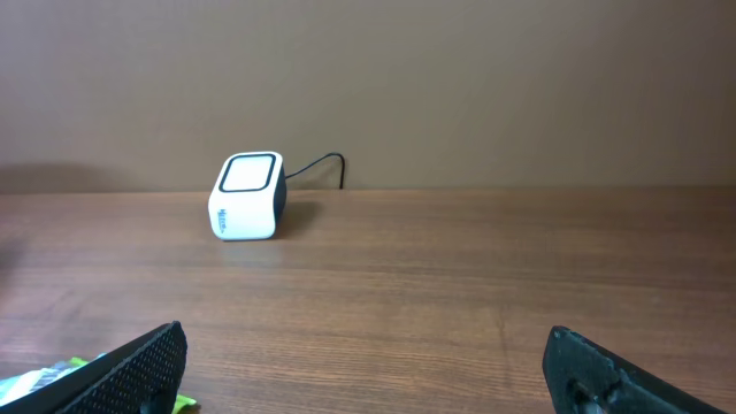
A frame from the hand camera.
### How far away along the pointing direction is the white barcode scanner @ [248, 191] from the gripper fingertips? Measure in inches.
15.2

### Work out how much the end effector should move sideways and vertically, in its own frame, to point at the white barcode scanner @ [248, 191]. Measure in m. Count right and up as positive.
(-0.156, -0.117)

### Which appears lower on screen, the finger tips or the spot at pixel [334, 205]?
the finger tips

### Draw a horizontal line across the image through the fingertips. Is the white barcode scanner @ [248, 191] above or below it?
above

